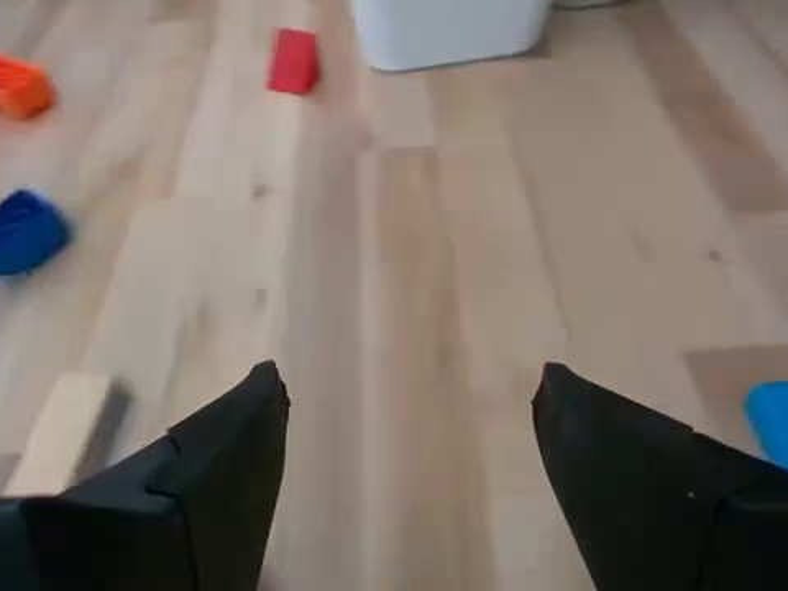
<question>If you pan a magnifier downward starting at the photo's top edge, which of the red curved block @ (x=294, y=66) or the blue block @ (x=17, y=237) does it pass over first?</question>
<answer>the red curved block</answer>
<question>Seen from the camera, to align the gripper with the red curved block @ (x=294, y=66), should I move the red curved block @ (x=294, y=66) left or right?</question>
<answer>right</answer>
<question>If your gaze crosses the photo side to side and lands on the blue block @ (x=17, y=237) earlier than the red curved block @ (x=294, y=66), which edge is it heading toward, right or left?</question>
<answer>right</answer>
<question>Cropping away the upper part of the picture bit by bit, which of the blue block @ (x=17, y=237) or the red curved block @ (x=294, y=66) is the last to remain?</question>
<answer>the blue block</answer>
